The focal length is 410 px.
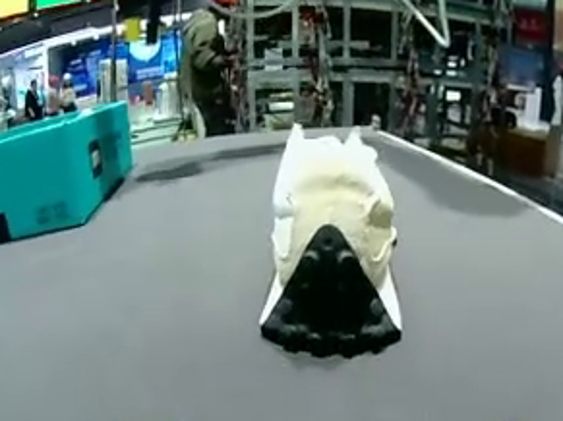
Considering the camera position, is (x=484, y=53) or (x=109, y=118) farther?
(x=484, y=53)

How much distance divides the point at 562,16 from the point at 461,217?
3.95 m

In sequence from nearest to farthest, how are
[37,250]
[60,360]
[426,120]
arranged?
[60,360], [37,250], [426,120]

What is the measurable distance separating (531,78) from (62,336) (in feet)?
12.58

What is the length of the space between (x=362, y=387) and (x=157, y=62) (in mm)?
5025

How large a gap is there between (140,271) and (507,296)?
0.33 metres

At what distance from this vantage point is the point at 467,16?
237.3 centimetres

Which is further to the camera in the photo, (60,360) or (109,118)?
(109,118)

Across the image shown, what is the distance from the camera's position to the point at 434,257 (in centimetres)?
36.1

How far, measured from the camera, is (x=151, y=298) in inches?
12.88

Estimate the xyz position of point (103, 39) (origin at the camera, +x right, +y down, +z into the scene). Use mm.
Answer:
(-2433, -2334, 4770)

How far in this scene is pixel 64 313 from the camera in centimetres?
31.4

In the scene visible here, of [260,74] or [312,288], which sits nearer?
[312,288]

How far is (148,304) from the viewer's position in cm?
31.8

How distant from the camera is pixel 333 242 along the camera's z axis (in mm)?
218

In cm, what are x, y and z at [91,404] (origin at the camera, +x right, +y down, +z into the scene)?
(-12.2, 10.9, 21.2)

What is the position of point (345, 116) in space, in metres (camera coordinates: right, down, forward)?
(0.401, -0.630, 2.662)

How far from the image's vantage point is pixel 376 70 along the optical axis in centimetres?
255.6

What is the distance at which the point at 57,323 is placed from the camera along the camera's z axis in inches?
11.77

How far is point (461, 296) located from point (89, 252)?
38.8cm

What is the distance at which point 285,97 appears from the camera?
2577mm

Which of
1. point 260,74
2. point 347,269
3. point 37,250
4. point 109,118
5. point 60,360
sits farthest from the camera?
point 260,74

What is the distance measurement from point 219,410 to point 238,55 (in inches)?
100.29
